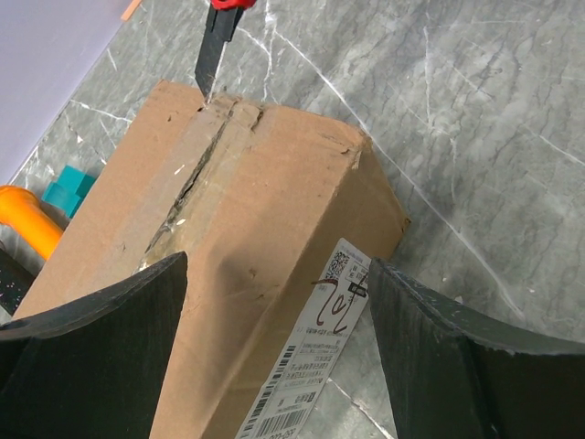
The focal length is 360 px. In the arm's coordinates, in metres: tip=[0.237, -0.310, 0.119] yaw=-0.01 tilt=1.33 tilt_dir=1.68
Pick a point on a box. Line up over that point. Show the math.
Box: at (277, 201)
Where the gripper would land: (278, 265)
Gap right in the picture ≈ -0.001 m
Gap up in the picture ≈ 0.031 m
Picture right, in the arm's axes = (cos(yaw), sin(yaw)) = (cos(-0.01), sin(-0.01)) = (1.000, -0.010)
Picture up, in the arm's axes = (-sin(yaw), cos(yaw)) = (0.010, 1.000)
Move = gap right × picture right + gap up × picture up = -0.001 × (1.000, -0.010) + 0.031 × (0.010, 1.000) = (-0.001, 0.031) m
New position = tip + move = (0.237, -0.310) + (-0.001, 0.031) = (0.236, -0.279) m
Distance to move = √((-0.001)² + 0.031²) = 0.031 m
Lined up before the move (within 0.02 m)? 0.031 ≥ 0.02, so no
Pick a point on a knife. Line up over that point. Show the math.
Knife: at (224, 14)
Where the gripper would land: (278, 265)
Gap right in the picture ≈ -0.019 m
Gap up in the picture ≈ 0.131 m
Picture right, in the arm's axes = (cos(yaw), sin(yaw)) = (cos(-0.01), sin(-0.01)) = (1.000, -0.010)
Picture up, in the arm's axes = (-sin(yaw), cos(yaw)) = (0.010, 1.000)
Move = gap right × picture right + gap up × picture up = -0.019 × (1.000, -0.010) + 0.131 × (0.010, 1.000) = (-0.018, 0.131) m
New position = tip + move = (0.237, -0.310) + (-0.018, 0.131) = (0.219, -0.179) m
Distance to move = √((-0.018)² + 0.131²) = 0.132 m
Lined up before the move (within 0.02 m)? 0.132 ≥ 0.02, so no
